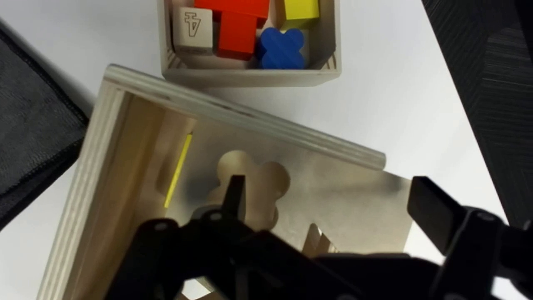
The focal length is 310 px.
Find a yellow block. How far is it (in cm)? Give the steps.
Position in the image: (291, 13)
Endpoints: (277, 15), (319, 15)
Span in the image = 319 - 277 = 42 px
True span ~ 3.6 cm
Depth = focal length * true span / span in the image = 310 * 3.6 / 42 = 26.6 cm
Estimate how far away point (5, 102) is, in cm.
23.7
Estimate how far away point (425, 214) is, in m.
0.142
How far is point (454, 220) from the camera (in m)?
0.123
